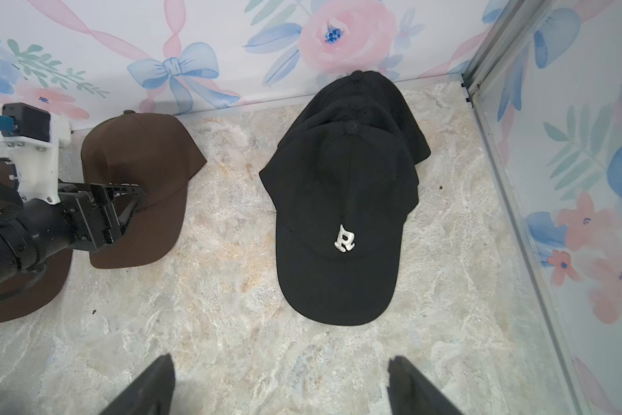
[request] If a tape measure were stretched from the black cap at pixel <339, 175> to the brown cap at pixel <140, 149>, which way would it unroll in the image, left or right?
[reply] left
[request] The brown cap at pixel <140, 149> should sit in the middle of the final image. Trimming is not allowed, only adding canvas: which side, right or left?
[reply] left
